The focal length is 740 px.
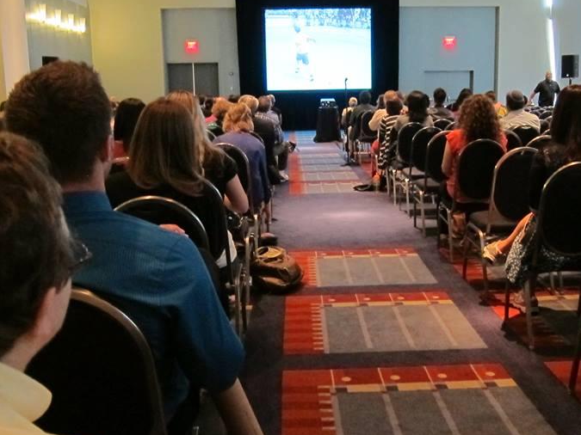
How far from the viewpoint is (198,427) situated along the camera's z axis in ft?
6.80

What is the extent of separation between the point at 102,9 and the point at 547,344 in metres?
16.5

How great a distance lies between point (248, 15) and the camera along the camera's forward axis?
18.1 m

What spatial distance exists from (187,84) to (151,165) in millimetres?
16587

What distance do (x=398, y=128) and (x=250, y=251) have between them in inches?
144

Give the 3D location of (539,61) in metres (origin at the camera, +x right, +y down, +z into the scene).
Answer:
(6.24, -3.92, 18.20)

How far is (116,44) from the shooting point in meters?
18.3

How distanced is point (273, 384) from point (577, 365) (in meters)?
1.34

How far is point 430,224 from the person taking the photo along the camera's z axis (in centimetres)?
694

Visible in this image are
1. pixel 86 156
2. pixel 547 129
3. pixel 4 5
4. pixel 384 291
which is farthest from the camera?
pixel 4 5

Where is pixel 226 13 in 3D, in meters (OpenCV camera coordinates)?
(-1.57, -5.07, 18.42)

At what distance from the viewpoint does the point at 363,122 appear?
11.5 meters

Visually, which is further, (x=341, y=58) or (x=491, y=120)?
(x=341, y=58)

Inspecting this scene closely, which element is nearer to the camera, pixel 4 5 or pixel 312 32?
pixel 4 5

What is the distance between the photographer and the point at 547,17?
18058 mm

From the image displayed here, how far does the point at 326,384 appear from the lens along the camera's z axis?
3341 mm

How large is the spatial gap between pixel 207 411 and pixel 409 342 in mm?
1487

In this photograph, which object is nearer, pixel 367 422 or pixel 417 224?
pixel 367 422

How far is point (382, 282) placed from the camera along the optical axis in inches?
197

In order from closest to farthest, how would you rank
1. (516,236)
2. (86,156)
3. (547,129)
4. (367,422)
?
(86,156) < (367,422) < (516,236) < (547,129)

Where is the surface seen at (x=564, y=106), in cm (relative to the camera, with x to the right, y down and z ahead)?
(139, -57, 368)

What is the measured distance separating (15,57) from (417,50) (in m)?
10.3

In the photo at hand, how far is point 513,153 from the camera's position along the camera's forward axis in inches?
167
